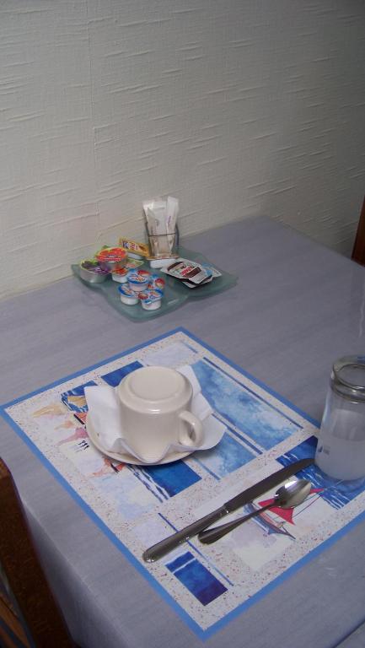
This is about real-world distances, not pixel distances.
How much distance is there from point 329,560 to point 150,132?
2.71 ft

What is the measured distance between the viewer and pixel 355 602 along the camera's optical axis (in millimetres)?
640

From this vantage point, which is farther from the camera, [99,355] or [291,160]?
[291,160]

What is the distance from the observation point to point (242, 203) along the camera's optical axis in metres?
1.43

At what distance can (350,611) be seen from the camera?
631 millimetres

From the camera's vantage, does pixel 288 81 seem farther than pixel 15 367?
Yes

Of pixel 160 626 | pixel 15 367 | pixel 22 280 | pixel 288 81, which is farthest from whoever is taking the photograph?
pixel 288 81

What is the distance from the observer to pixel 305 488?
0.75 m

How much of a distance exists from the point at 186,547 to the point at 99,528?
0.34 feet

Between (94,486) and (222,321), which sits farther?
(222,321)

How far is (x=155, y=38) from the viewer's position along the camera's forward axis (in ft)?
3.56

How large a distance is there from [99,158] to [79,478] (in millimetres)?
609

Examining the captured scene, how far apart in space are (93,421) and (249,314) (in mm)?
382

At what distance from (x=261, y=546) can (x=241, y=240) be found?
2.51 feet

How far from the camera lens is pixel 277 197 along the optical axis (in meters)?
1.53

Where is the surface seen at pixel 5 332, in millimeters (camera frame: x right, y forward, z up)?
(-291, 1011, -15)

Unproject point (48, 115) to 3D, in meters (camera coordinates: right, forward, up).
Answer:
(-0.22, 1.01, 0.34)

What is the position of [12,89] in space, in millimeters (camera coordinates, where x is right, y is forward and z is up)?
(-265, 956, 364)

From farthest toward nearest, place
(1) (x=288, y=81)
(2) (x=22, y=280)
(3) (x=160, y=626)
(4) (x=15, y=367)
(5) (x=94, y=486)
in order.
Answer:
(1) (x=288, y=81) > (2) (x=22, y=280) > (4) (x=15, y=367) > (5) (x=94, y=486) > (3) (x=160, y=626)

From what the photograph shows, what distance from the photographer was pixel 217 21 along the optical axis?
116 centimetres

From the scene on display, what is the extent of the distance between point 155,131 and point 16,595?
0.88 metres

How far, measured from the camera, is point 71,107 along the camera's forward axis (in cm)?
103

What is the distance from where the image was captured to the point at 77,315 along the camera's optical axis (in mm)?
1060
